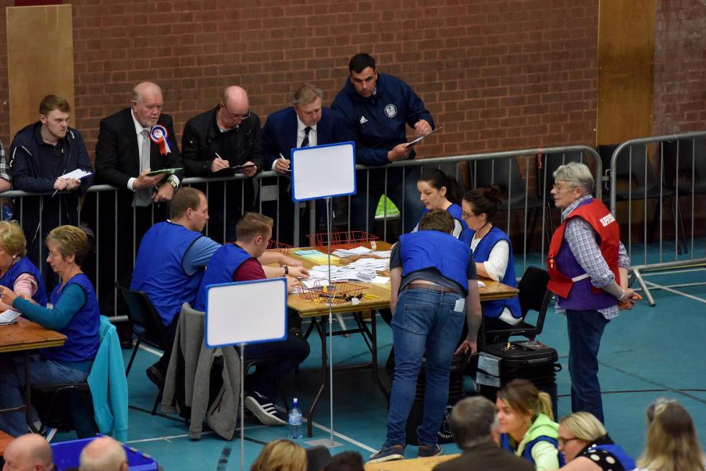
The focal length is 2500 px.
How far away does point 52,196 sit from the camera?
1954 cm

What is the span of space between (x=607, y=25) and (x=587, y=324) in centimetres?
1130

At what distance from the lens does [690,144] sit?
27263 mm

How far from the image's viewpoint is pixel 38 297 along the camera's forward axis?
53.1 ft

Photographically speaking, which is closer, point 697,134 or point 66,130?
point 66,130

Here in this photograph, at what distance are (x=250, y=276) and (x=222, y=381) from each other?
0.96 meters

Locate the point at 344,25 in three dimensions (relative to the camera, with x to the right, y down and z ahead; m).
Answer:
(-0.09, -2.07, 24.63)

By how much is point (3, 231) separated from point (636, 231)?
43.9 feet

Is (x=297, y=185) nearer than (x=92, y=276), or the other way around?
(x=297, y=185)

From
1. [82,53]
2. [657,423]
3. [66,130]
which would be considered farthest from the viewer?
[82,53]

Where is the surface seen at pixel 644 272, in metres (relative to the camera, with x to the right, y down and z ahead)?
(2.94, 0.37, 25.17)

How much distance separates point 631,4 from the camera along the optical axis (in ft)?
87.5

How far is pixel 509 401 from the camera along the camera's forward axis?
41.0 ft

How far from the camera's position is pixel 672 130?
1091 inches

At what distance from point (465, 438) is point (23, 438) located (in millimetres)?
2204

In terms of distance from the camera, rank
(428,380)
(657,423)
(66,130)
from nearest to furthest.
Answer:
(657,423)
(428,380)
(66,130)

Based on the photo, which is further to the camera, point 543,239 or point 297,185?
point 543,239

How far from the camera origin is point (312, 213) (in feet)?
66.9

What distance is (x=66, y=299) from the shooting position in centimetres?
1524

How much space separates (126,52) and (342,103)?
270 cm

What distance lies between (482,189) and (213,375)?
250 centimetres

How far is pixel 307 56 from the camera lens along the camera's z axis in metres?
24.5

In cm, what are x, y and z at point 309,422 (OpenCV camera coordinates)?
(-29, 126, 1675)
